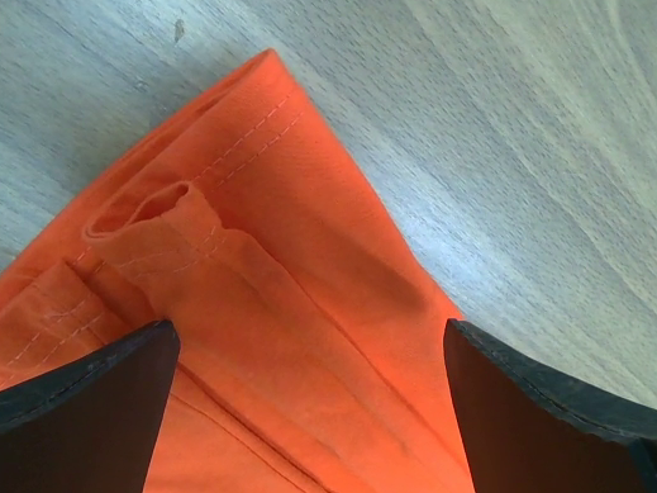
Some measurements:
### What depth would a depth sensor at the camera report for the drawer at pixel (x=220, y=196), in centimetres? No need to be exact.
No drawer in view, so I can't say.

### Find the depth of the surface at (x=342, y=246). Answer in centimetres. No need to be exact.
The camera is 16 cm from the surface at (x=342, y=246).

